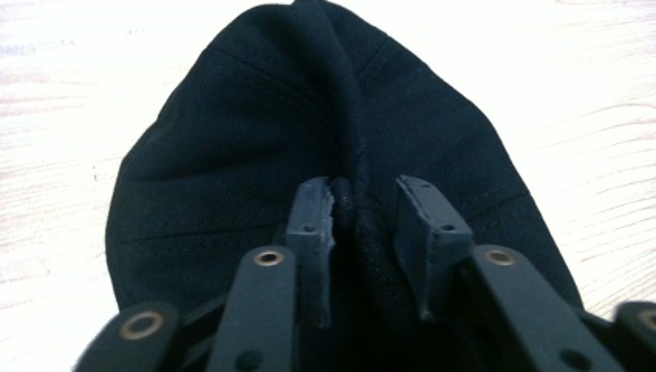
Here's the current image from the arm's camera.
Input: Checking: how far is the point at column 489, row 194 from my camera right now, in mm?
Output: 149 mm
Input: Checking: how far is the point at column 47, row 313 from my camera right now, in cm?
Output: 13.9 cm
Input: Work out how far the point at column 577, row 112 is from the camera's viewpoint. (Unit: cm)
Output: 20.9 cm
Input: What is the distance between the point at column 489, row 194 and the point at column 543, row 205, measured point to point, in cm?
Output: 5.5 cm
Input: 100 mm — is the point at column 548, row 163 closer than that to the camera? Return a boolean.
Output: False
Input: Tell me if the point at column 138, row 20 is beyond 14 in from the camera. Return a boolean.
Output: False
